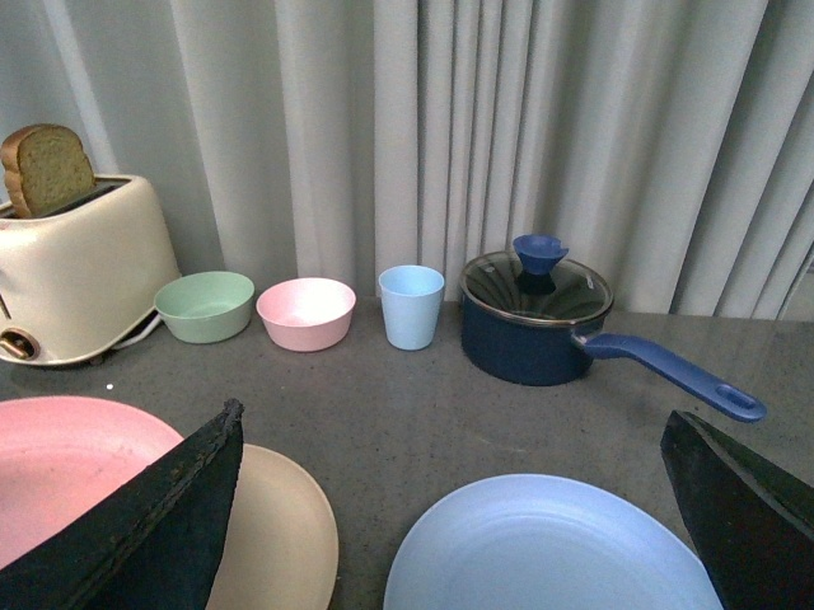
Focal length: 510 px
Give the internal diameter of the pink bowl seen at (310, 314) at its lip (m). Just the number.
0.11
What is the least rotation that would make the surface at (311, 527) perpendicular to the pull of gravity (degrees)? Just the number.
35
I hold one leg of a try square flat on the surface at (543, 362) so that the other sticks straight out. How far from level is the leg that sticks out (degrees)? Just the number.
2
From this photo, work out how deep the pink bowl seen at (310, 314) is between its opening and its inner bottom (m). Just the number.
0.04
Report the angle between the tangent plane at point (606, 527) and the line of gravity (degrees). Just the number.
53
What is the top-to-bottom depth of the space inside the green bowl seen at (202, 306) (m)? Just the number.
0.04
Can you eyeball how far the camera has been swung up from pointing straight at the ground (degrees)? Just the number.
60
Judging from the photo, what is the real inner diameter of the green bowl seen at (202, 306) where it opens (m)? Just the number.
0.11
